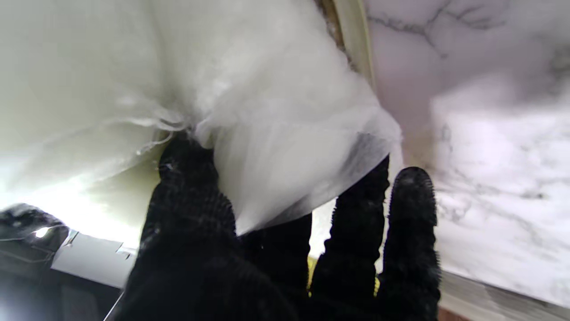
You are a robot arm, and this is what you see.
**Question:** How much distance separates the camera from the point at (542, 60) in centimeters? Round it. Leave out the unit.
**Answer:** 9

**Question:** Depth of the point at (520, 145) from the viewer in centimeters? Round it. Leave out the unit.
**Answer:** 13

**Question:** please estimate depth for the point at (506, 284)
In centimeters, please. Round it. Leave out the unit.
**Answer:** 33

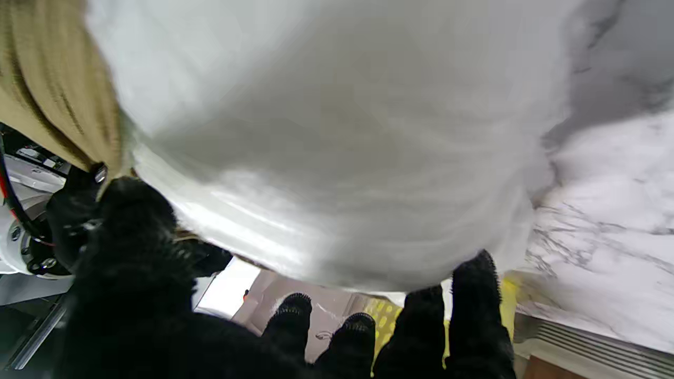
**Question:** How much distance separates the camera from the point at (647, 120) in centimeters? Round it. Leave out the unit.
**Answer:** 12

**Question:** Depth of the point at (591, 33) from the viewer in centimeters? Round it. Leave out the unit.
**Answer:** 11

**Question:** please estimate depth for the point at (656, 186)
In centimeters, please. Round it. Leave out the unit.
**Answer:** 15

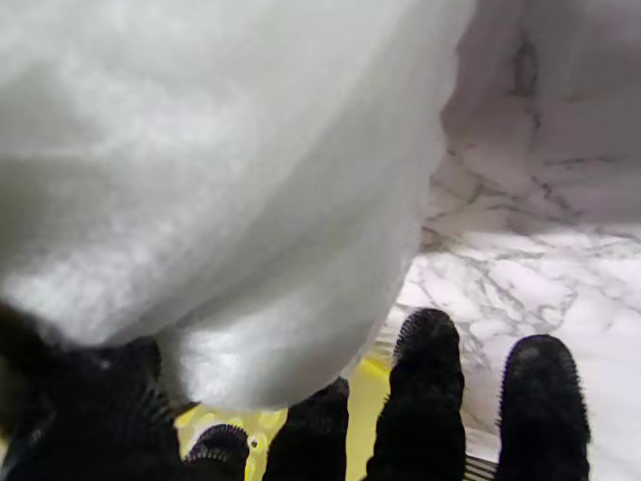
**Question:** How much distance separates the camera from the point at (466, 154) in centimeters? Round it. Leave out the unit.
**Answer:** 15

**Question:** Depth of the point at (454, 250) from the viewer in centimeters? Round it. Leave out the unit.
**Answer:** 20

**Question:** please estimate depth for the point at (542, 139)
In centimeters, please. Round it. Leave out the unit.
**Answer:** 14

